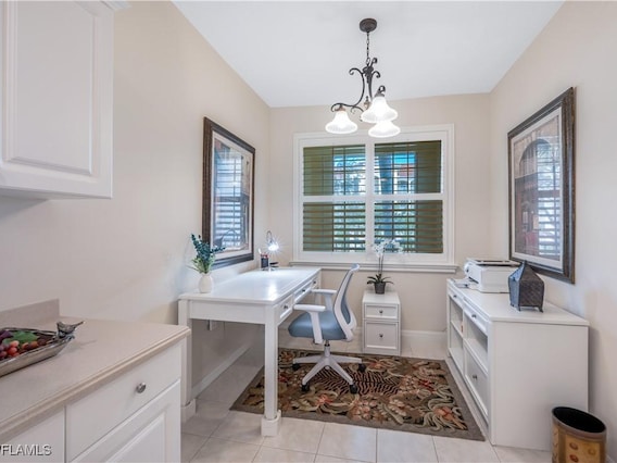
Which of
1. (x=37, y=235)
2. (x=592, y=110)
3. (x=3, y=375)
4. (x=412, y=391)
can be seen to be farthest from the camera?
(x=412, y=391)

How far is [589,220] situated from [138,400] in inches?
91.0

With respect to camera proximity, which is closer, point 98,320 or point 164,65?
point 98,320

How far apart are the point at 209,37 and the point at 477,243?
3.14 meters

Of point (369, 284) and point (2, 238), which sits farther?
point (369, 284)

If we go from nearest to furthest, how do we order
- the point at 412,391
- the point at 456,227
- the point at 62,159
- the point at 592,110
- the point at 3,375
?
the point at 3,375 → the point at 62,159 → the point at 592,110 → the point at 412,391 → the point at 456,227

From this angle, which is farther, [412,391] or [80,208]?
[412,391]

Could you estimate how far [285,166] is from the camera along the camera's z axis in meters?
3.52

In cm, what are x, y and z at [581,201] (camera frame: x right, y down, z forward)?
(162, -18, 161)

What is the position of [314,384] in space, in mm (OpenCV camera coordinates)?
(55, 1228, 2307)

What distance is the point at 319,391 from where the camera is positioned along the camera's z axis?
2201 mm

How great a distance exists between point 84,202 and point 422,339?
10.3 feet

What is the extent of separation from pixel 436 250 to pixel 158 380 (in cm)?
290

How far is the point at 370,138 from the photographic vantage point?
10.8 ft

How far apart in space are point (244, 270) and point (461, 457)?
7.06 ft

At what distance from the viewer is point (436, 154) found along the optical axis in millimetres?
3135

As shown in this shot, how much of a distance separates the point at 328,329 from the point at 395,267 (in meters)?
1.34

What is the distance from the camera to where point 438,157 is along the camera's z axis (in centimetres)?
313

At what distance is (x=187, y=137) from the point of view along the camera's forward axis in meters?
2.05

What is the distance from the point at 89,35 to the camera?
41.2 inches

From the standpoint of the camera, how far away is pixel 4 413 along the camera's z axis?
2.06ft

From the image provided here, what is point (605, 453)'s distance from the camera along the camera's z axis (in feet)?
4.28

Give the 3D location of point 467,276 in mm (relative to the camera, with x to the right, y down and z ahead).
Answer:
(1435, 406, 2499)
